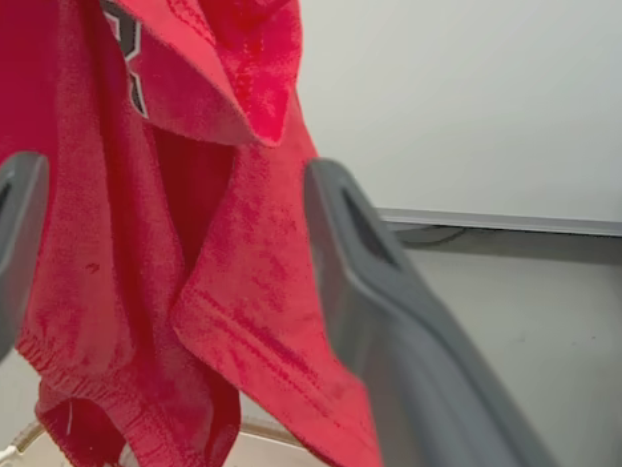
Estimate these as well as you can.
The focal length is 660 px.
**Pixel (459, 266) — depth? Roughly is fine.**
90 cm

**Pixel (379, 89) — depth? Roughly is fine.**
76 cm

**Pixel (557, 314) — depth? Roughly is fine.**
84 cm

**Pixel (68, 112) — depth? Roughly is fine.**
16 cm

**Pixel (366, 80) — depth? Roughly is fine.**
76 cm

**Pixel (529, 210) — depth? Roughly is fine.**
84 cm

